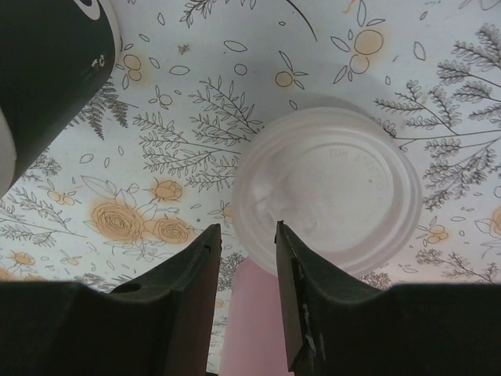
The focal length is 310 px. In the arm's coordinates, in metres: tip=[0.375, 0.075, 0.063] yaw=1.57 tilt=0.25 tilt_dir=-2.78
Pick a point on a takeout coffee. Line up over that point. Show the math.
Takeout coffee: pixel (329, 197)
Spot straight below the gripper: (251, 205)
Gap right in the picture ≈ 0.041 m
Gap up in the picture ≈ 0.005 m
Picture right, in the arm's axes = (cos(yaw), sin(yaw)) = (cos(1.57), sin(1.57)) = (0.001, 1.000)
Picture up, in the arm's axes = (-sin(yaw), cos(yaw)) = (-1.000, 0.001)
Move = gap right × picture right + gap up × picture up = 0.041 × (0.001, 1.000) + 0.005 × (-1.000, 0.001) = (-0.005, 0.041) m
New position = tip + move = (0.375, 0.075) + (-0.005, 0.041) = (0.370, 0.116) m
Length of the move = √((-0.005)² + 0.041²) = 0.041 m
Lined up before the move (within 0.02 m)? 0.041 ≥ 0.02, so no
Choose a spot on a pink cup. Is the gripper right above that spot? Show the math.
Pink cup: pixel (250, 312)
Spot straight below the gripper: (251, 205)
Gap right in the picture ≈ 0.001 m
Gap up in the picture ≈ -0.083 m
Picture right, in the arm's axes = (cos(yaw), sin(yaw)) = (cos(1.57), sin(1.57)) = (0.001, 1.000)
Picture up, in the arm's axes = (-sin(yaw), cos(yaw)) = (-1.000, 0.001)
Move = gap right × picture right + gap up × picture up = 0.001 × (0.001, 1.000) + (-0.083) × (-1.000, 0.001) = (0.083, 0.001) m
New position = tip + move = (0.375, 0.075) + (0.083, 0.001) = (0.458, 0.076) m
Length of the move = √(0.083² + 0.001²) = 0.083 m
Lined up (within 0.02 m)? 0.083 ≥ 0.02, so no
